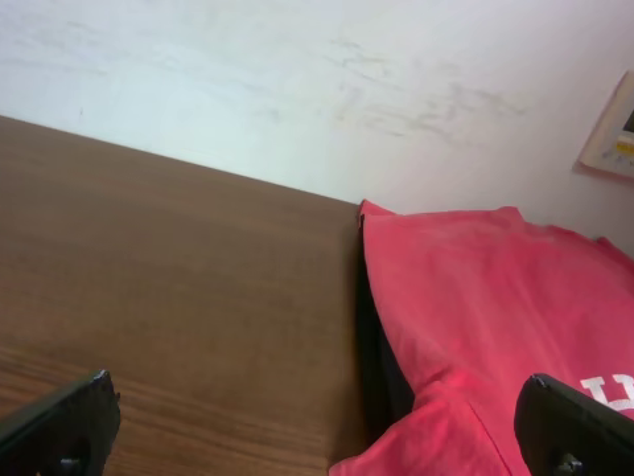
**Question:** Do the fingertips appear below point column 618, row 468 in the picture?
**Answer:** no

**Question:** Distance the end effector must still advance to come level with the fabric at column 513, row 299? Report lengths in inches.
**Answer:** 10.7

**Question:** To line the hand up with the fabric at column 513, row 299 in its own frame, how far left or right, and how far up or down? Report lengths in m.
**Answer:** right 0.183, down 0.150

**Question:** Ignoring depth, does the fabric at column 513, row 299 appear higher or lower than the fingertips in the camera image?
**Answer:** higher

